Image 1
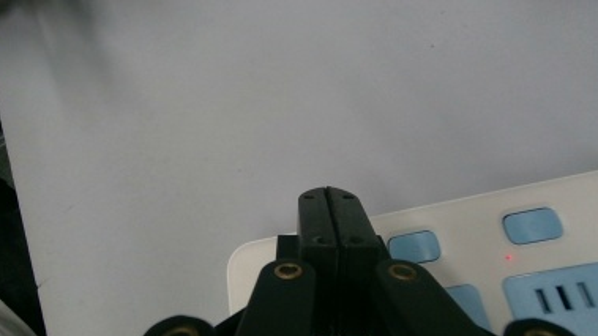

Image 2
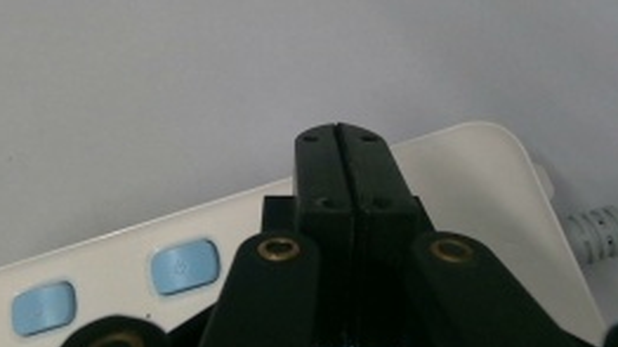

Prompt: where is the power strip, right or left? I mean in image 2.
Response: left

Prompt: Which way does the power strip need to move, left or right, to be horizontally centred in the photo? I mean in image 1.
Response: left

